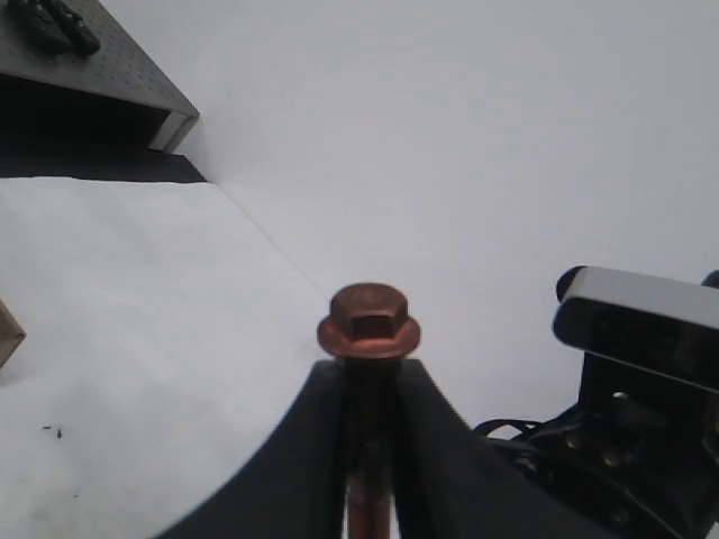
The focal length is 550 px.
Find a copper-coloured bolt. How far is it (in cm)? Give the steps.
Pixel: (367, 325)
Opposite edges: (322, 321), (416, 321)
Apparent size = 416 - 322 = 94 px
Actual size ≈ 1.8 cm
Distance = focal length · actual size / apparent size = 550 · 1.8 / 94 = 10.5 cm
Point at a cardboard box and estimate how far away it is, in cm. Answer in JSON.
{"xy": [11, 331], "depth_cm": 35.1}
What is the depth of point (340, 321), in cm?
10.4
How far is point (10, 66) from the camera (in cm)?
54.7
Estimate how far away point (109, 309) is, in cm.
48.9
